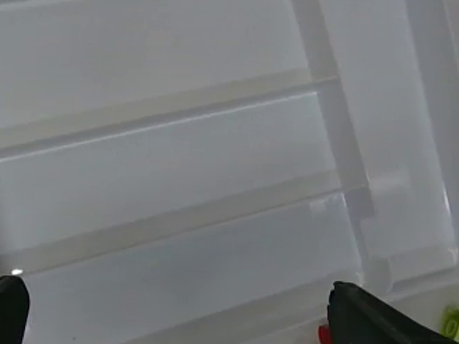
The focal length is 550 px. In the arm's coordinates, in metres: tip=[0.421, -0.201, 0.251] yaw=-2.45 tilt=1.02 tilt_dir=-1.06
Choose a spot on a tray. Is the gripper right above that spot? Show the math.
Tray: pixel (153, 44)
Where the gripper would land: (90, 292)
Error right in the image ≈ 0.039 m
Error up in the image ≈ 0.174 m
Image right, in the arm's axes = (cos(yaw), sin(yaw)) = (cos(-2.45), sin(-2.45)) = (-0.770, -0.638)
Image up, in the arm's axes = (-sin(yaw), cos(yaw)) = (0.638, -0.770)
Move = error right · image right + error up · image up = 0.039 · (-0.770, -0.638) + 0.174 · (0.638, -0.770) = (0.081, -0.159) m
Target = tip + move = (0.421, -0.201) + (0.081, -0.159) = (0.502, -0.360) m
Length of the move = √(0.081² + (-0.159)²) = 0.178 m
Lined up (within 0.02 m)? 0.178 ≥ 0.02, so no
